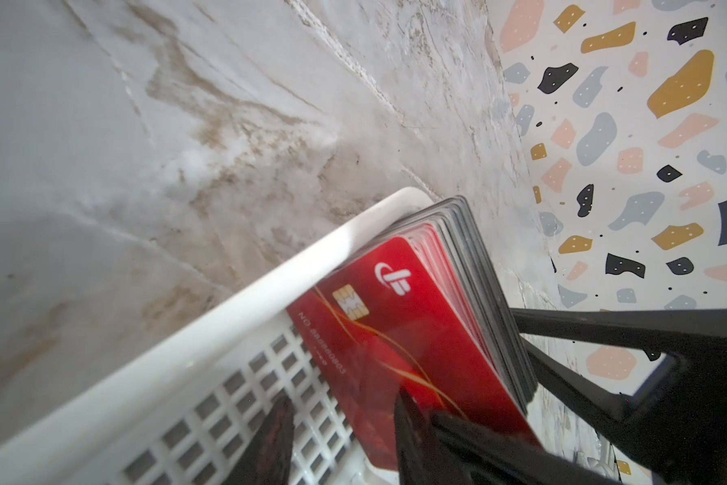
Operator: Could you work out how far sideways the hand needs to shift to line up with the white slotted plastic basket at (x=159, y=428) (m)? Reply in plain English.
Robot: The left-right offset of the white slotted plastic basket at (x=159, y=428) with respect to the end effector is 0.049m left.
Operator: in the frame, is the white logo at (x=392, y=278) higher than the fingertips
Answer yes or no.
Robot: Yes.
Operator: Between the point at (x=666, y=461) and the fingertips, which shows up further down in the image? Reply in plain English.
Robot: In the image, the point at (x=666, y=461) appears further down.
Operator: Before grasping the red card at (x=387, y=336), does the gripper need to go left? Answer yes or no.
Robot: no
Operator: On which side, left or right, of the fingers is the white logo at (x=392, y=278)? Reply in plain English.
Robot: Horizontally, the white logo at (x=392, y=278) is offset from the gripper to the right.
